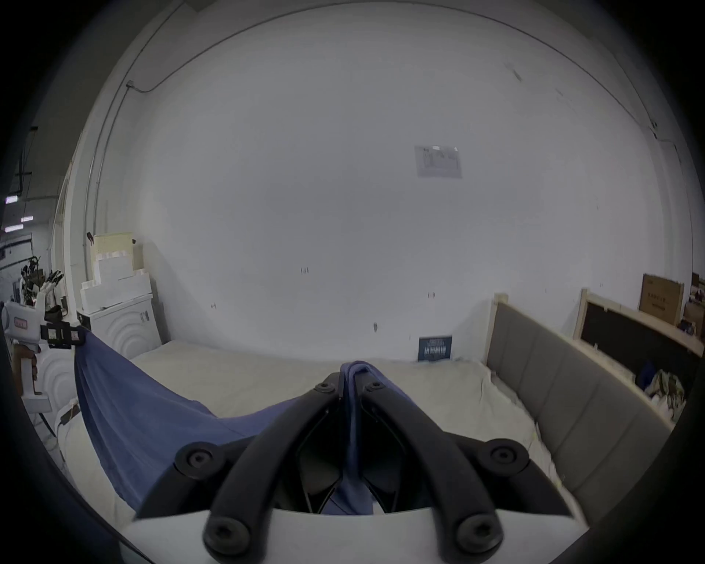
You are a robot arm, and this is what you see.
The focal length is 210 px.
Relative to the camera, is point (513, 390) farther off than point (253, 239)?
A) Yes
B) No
B
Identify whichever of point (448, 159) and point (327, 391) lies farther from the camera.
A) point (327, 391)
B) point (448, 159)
B
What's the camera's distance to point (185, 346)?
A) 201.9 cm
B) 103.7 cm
B
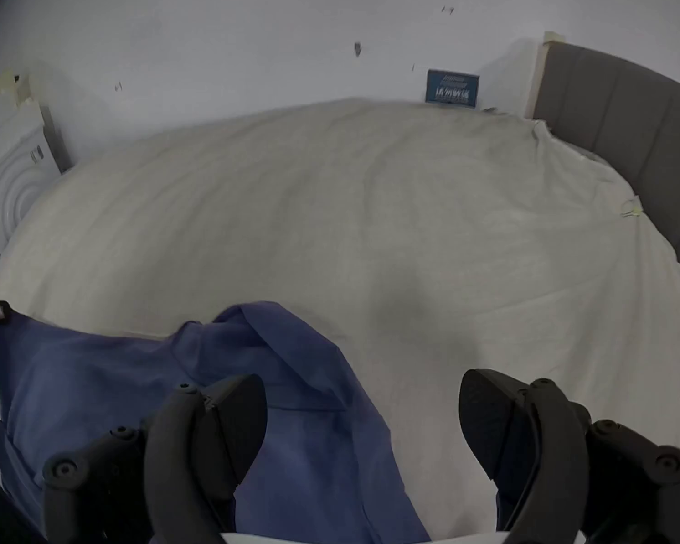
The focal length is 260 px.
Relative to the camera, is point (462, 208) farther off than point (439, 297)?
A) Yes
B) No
A
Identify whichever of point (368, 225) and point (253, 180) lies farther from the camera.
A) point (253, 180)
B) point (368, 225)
A
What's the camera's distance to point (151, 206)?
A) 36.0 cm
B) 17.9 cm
A
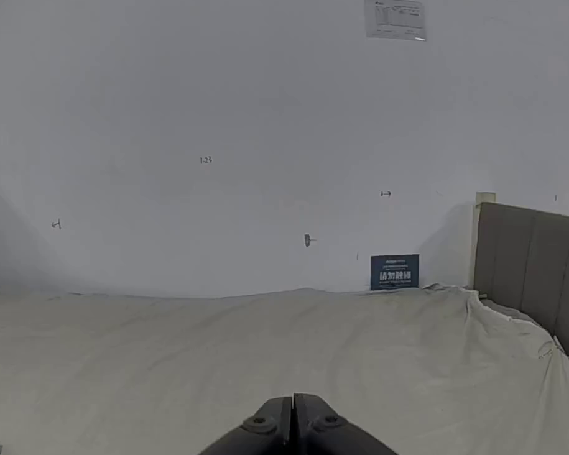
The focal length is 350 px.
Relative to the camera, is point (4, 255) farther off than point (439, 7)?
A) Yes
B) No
A
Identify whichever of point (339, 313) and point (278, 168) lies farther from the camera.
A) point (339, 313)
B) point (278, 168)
B
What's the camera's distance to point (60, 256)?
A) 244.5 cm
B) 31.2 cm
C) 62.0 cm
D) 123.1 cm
D
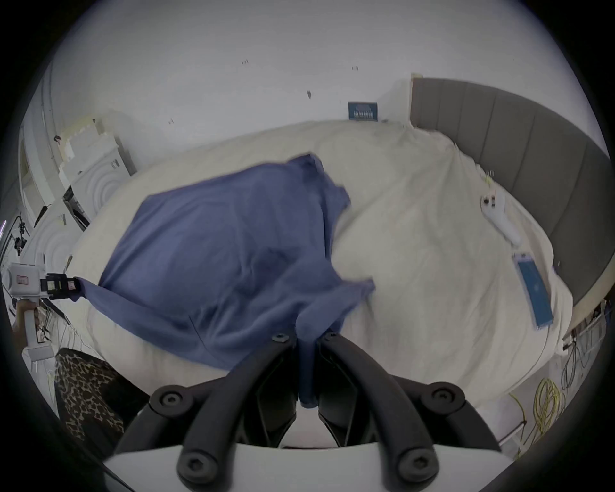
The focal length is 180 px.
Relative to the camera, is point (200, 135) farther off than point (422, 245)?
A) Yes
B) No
A
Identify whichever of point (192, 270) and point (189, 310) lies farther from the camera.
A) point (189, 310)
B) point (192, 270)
B
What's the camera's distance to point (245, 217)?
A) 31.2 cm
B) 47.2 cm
A
